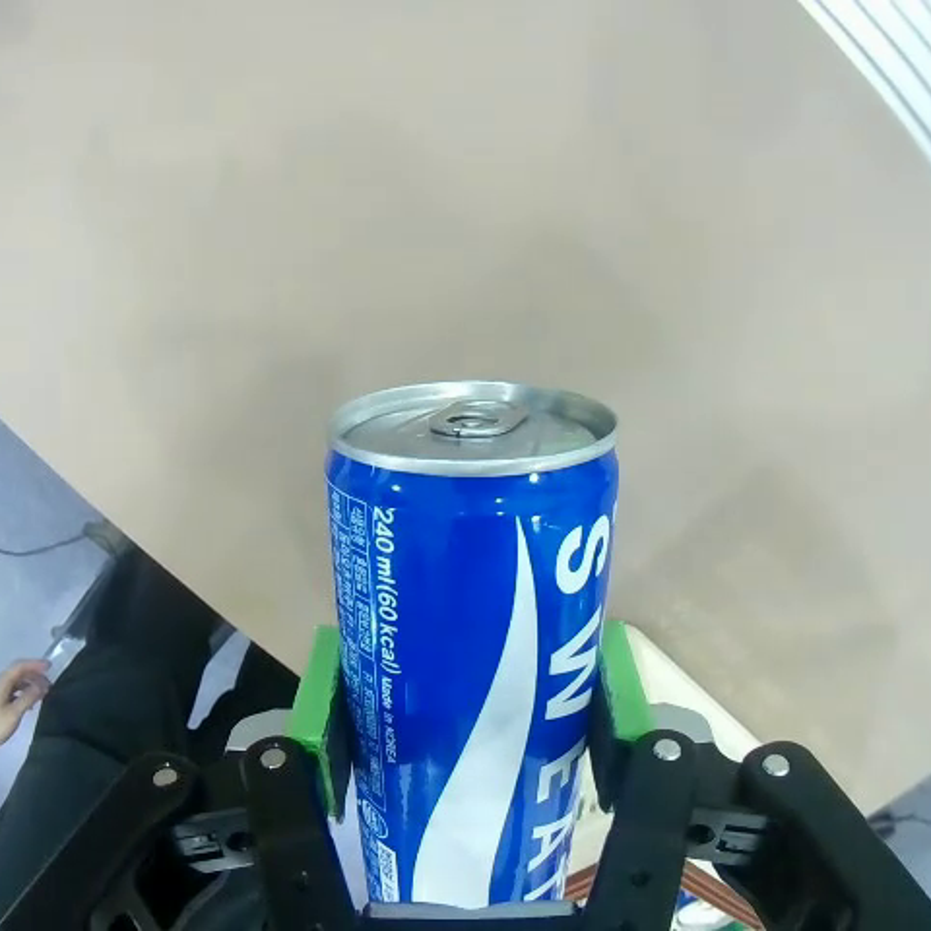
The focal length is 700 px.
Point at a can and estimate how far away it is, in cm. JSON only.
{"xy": [474, 489], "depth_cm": 10.1}
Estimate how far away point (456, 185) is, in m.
0.38
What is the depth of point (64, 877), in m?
0.07
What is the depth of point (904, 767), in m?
0.52
